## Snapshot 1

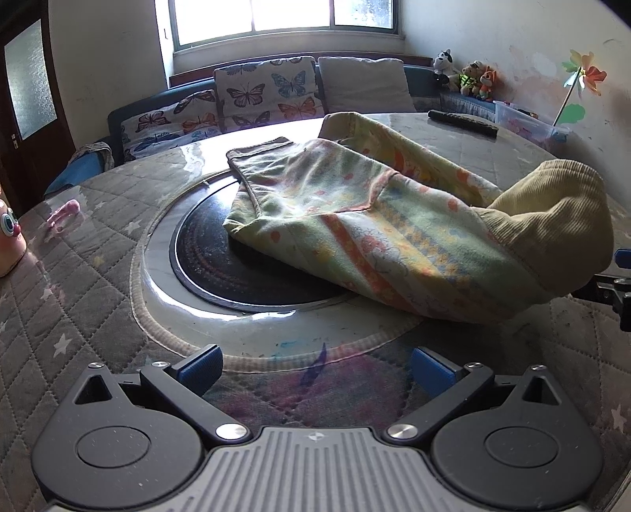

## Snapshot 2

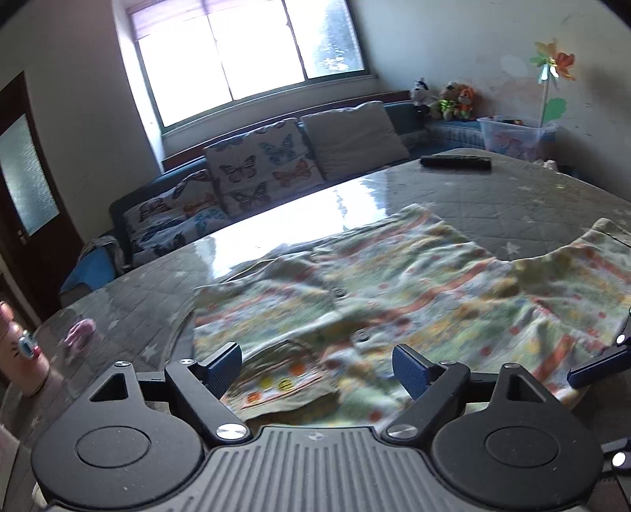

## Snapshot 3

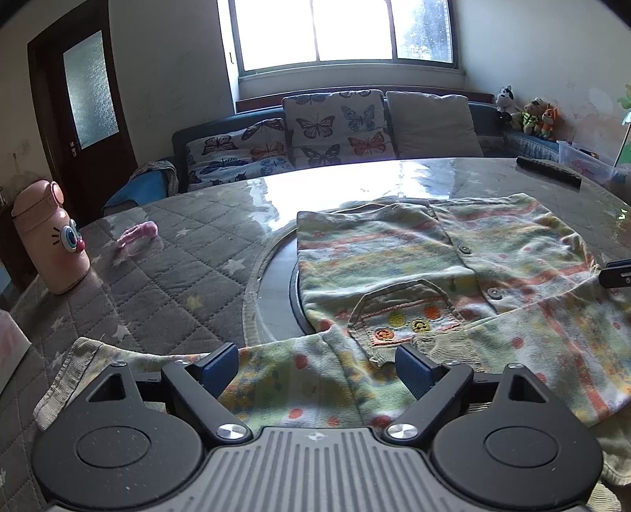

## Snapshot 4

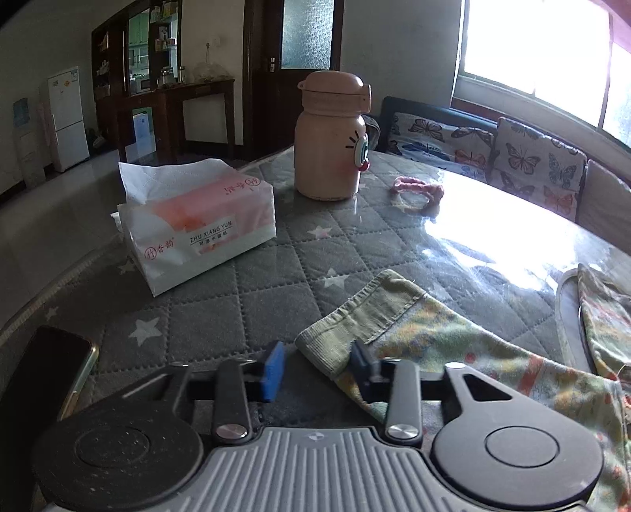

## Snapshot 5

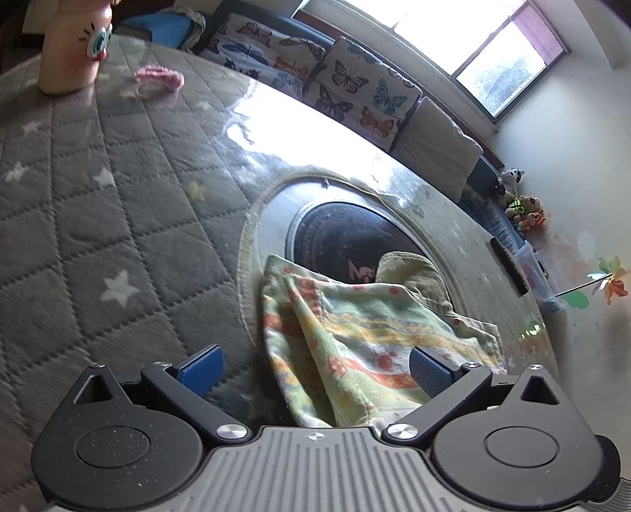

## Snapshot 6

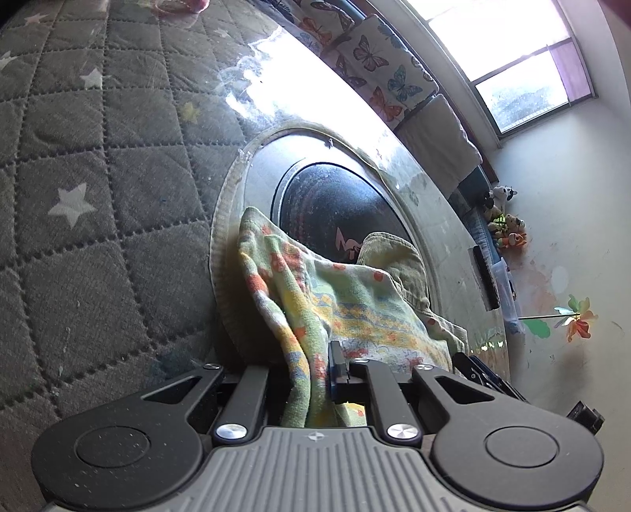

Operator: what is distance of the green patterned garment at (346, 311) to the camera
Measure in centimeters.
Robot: 19.0 cm.
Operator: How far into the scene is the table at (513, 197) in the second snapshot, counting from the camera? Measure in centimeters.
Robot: 38.4 cm.
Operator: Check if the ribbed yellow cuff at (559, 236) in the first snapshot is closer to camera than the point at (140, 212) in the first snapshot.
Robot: Yes.
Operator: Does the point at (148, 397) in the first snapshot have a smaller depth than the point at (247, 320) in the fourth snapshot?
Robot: Yes.
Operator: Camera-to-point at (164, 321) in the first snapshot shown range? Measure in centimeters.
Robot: 19.2 cm.
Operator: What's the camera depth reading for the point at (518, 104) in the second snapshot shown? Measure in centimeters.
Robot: 123.4 cm.
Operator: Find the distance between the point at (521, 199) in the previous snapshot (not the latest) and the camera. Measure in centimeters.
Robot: 175.6 cm.
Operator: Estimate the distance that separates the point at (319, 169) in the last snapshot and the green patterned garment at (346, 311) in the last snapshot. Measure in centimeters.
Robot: 14.5 cm.
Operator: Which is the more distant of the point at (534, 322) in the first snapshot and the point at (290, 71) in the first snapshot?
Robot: The point at (290, 71) in the first snapshot.
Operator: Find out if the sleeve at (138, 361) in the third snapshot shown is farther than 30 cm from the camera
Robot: No.
